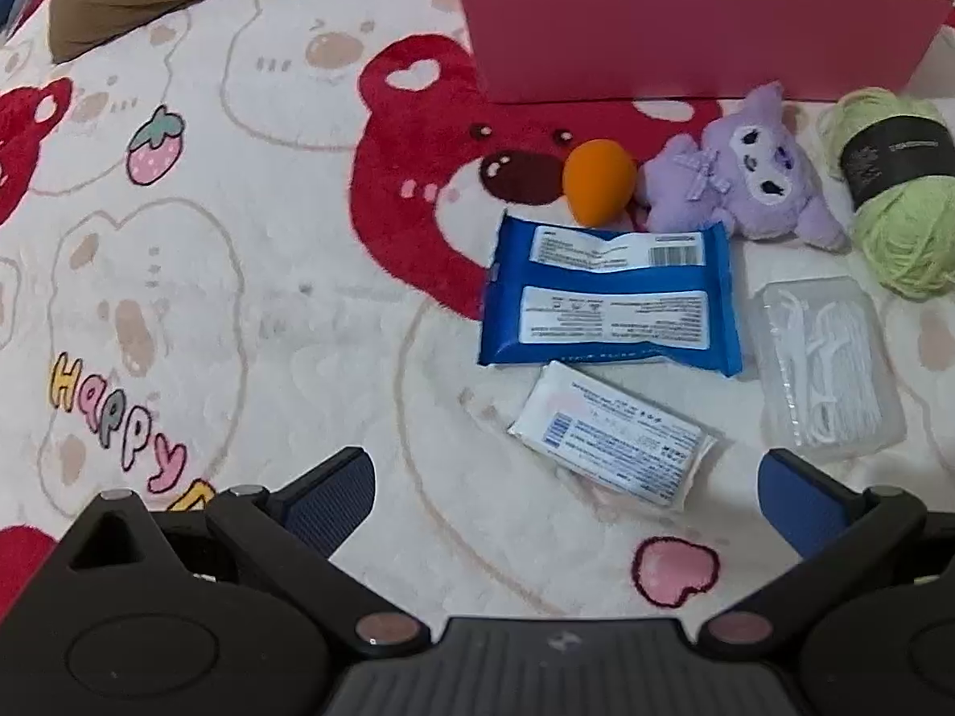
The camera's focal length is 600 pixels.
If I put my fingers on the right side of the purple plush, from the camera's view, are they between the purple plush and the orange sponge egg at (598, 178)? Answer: no
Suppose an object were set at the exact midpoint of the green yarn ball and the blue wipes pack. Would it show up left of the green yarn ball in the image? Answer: yes
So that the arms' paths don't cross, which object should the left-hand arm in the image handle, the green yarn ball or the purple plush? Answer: the purple plush
